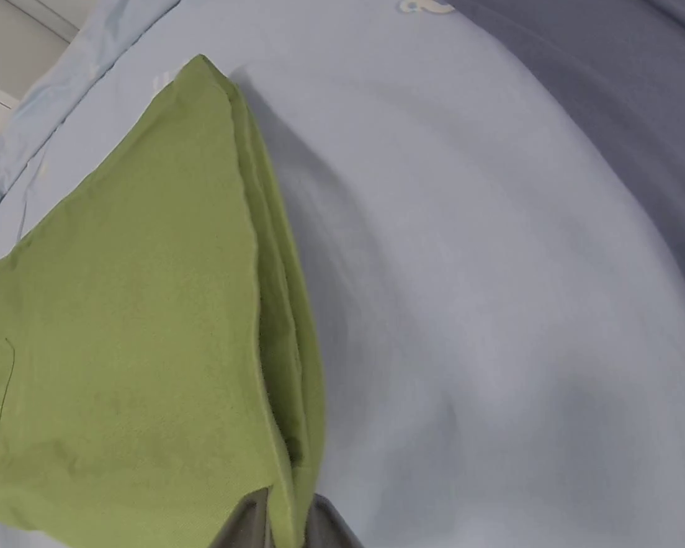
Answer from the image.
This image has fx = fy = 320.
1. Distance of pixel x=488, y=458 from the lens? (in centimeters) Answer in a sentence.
Seen from the camera, pixel x=488, y=458 lies at a depth of 8.5 centimeters.
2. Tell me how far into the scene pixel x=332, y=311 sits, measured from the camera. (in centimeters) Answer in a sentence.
In this image, the depth of pixel x=332, y=311 is roughly 11.9 centimeters.
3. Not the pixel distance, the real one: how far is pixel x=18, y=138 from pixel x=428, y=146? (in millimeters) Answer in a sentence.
distance from pixel x=18, y=138 to pixel x=428, y=146 is roughly 783 millimeters
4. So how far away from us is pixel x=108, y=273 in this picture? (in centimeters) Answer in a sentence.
The range from the camera to pixel x=108, y=273 is 15.4 centimeters.
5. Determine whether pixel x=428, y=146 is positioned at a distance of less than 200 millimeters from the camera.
yes
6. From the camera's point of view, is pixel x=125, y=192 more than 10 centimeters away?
yes
